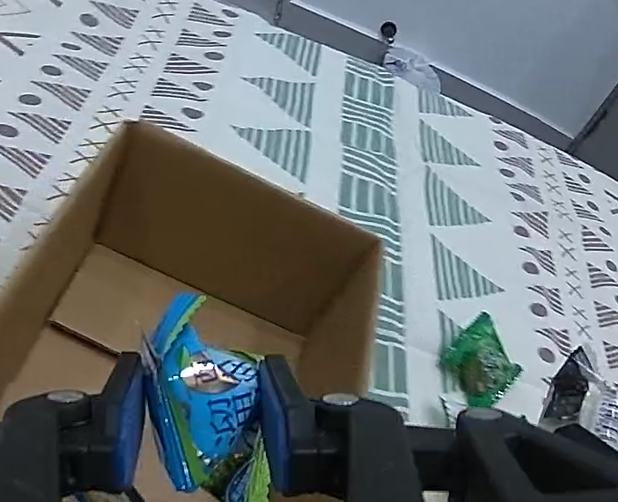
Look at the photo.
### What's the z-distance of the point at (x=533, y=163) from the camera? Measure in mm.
Around 697 mm.

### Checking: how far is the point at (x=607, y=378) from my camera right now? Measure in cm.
The depth is 52.7 cm.

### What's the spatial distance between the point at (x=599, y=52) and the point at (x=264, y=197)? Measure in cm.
About 158.5 cm, straight-line.

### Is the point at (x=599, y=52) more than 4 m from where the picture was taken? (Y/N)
N

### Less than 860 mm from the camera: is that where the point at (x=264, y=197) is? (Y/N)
Y

